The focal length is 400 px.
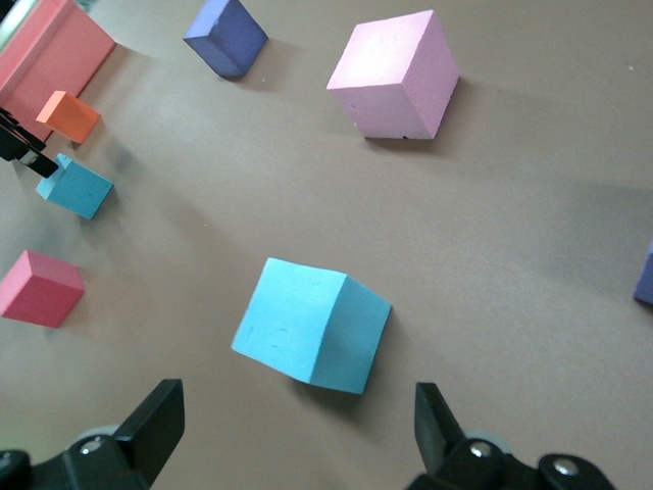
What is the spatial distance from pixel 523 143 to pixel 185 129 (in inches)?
16.35

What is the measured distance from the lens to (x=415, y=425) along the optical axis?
14.6cm

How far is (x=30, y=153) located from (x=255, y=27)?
0.332m

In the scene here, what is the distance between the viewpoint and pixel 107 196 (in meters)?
0.559

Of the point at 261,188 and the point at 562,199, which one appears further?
the point at 261,188

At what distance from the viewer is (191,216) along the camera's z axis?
42.6 centimetres

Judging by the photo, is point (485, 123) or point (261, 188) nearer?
point (485, 123)

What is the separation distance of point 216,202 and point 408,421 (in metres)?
0.287

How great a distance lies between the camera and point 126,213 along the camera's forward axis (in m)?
0.508

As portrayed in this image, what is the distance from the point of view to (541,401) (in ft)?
0.643

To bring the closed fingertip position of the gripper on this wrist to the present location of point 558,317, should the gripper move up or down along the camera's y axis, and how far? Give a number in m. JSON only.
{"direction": "up", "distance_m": 0.022}

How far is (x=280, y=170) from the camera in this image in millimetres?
377

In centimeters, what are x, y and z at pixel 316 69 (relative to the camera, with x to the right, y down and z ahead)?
(-1.3, -18.4, 41.1)

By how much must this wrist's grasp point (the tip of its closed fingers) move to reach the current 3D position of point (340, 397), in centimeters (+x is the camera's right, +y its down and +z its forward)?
(1.8, 3.8, 9.0)

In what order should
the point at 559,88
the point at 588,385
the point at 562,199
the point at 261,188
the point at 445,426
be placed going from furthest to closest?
the point at 261,188 > the point at 559,88 > the point at 562,199 > the point at 588,385 > the point at 445,426

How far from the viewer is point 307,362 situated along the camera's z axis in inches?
8.12

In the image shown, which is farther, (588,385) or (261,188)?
(261,188)

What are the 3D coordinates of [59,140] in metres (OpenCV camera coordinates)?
(-0.533, -0.210, 0.774)

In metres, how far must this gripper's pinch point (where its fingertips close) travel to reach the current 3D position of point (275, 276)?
0.091

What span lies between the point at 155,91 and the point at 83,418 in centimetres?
47.4

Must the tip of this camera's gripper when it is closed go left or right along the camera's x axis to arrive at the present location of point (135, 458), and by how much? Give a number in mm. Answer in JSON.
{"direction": "left", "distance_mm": 45}

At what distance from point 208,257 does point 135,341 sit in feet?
0.375

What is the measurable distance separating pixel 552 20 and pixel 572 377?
247 millimetres

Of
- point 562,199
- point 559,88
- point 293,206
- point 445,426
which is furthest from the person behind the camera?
point 293,206

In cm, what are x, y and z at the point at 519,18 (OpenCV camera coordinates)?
(14.5, -17.3, 29.8)

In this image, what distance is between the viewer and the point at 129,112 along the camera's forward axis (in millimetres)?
641

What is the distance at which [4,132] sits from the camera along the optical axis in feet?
1.563
